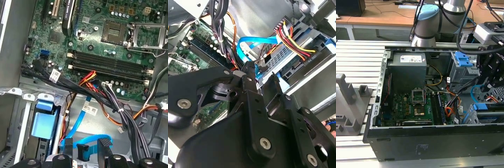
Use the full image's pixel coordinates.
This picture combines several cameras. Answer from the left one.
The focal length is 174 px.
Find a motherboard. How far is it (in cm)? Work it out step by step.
Location: (111, 24)
Opposite edges: (35, 10), (166, 41)
Span in the image = sqrt((166 - 35)^2 + (41 - 10)^2) = 135 px
Physical span: about 24.7 cm
Distance from the camera = focal length * physical span / span in the image = 174 * 24.7 / 135 = 31.8 cm
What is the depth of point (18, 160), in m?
0.188
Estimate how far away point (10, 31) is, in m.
0.233
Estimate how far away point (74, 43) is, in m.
0.330
